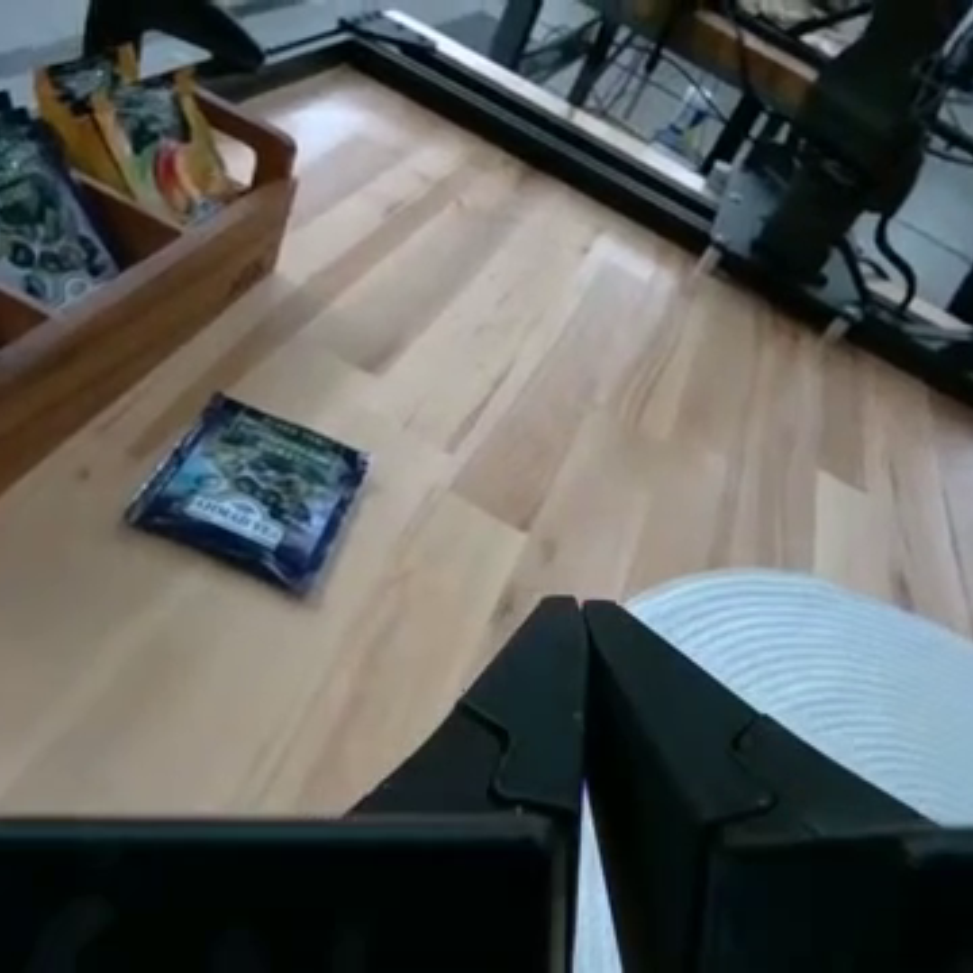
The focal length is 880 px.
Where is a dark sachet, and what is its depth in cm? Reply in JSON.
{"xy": [247, 495], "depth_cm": 30.6}
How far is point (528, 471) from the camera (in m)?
0.388
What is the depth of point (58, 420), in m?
0.285
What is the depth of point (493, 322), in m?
0.467
